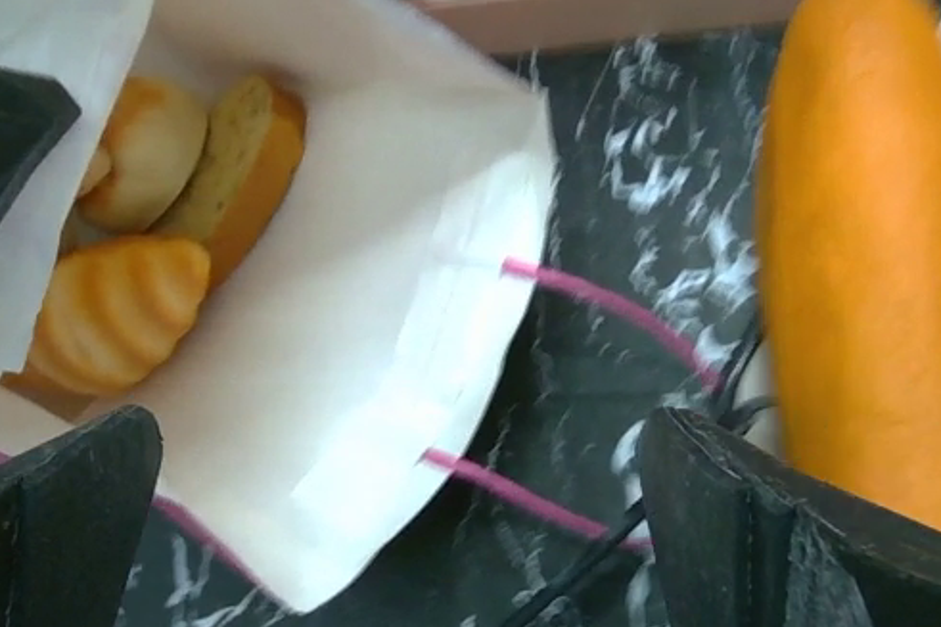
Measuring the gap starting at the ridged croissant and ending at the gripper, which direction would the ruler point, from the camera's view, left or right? Right.
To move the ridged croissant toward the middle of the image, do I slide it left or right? Right.
